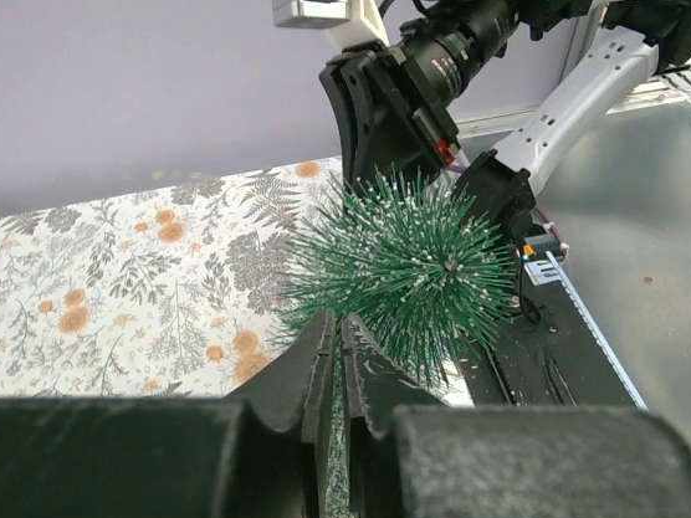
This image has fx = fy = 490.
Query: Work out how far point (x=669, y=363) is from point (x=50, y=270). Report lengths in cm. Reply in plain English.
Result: Point (x=669, y=363) and point (x=50, y=270) sit about 81.6 centimetres from each other.
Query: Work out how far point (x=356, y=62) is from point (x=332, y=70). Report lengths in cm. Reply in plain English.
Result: Point (x=356, y=62) and point (x=332, y=70) sit about 2.6 centimetres from each other.
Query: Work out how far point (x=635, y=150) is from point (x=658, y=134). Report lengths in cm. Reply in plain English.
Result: Point (x=635, y=150) and point (x=658, y=134) sit about 6.5 centimetres from each other.
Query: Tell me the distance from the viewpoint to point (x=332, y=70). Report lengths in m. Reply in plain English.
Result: From the lens, point (x=332, y=70) is about 0.333 metres away.
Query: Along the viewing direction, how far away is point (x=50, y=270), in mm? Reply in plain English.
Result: The camera sees point (x=50, y=270) at a depth of 701 millimetres.
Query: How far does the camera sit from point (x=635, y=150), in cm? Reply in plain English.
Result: The estimated depth of point (x=635, y=150) from the camera is 77.1 centimetres.
